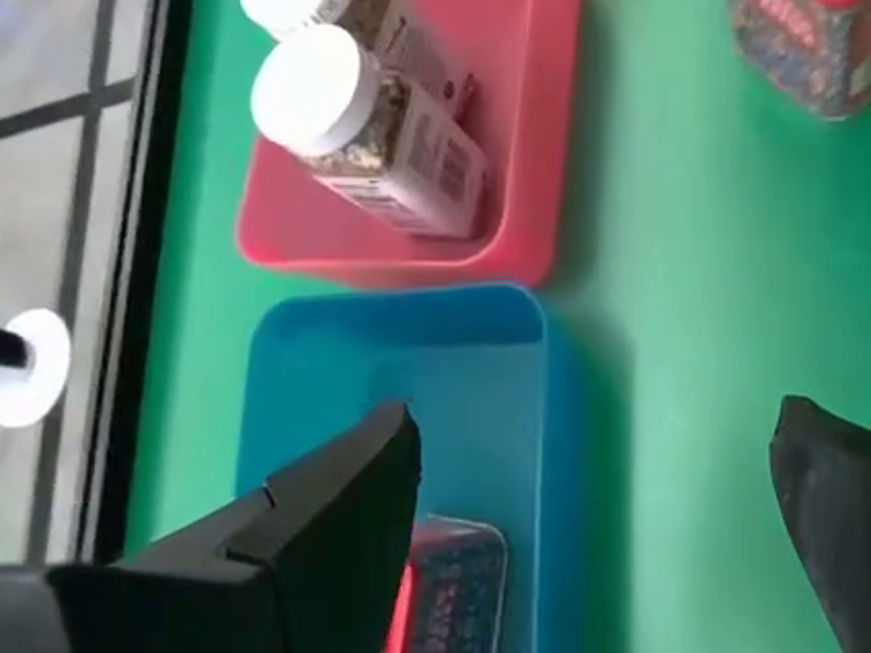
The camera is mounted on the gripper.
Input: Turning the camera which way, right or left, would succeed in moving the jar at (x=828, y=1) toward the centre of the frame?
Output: right
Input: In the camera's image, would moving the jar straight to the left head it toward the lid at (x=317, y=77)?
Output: yes
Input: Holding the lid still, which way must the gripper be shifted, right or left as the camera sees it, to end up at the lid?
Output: left
